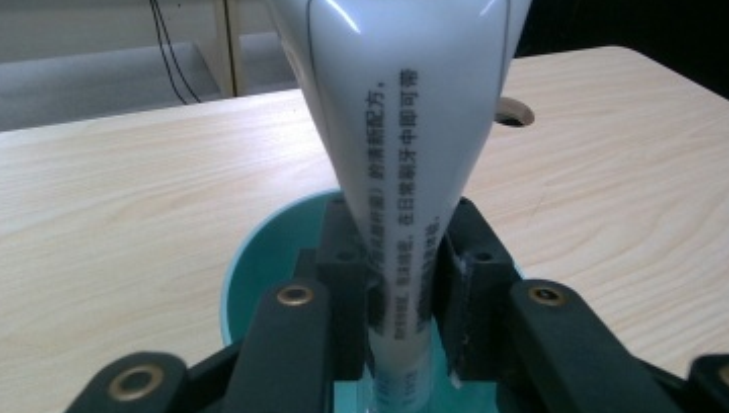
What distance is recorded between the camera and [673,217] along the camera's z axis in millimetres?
313

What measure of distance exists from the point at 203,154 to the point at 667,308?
30.8 cm

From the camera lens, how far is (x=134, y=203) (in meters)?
0.270

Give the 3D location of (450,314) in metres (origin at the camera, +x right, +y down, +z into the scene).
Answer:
(0.016, 0.021, 0.084)

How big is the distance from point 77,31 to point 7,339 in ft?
3.867

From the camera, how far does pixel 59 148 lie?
29.8 cm

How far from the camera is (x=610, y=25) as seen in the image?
1171mm

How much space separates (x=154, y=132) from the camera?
0.321 m

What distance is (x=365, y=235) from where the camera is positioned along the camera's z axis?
3.23 inches

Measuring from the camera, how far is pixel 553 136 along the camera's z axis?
0.372 meters

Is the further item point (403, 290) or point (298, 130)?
point (298, 130)

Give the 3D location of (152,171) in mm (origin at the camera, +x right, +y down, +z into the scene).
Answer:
(-143, -24, 292)

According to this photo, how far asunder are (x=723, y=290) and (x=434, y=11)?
30.8 cm

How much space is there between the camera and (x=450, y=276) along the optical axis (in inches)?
3.27

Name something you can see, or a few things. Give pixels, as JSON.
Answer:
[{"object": "white tube", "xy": [401, 108]}]

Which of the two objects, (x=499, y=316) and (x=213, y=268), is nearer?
(x=499, y=316)

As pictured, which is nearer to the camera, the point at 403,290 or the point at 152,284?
the point at 403,290

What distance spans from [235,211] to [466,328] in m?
0.218
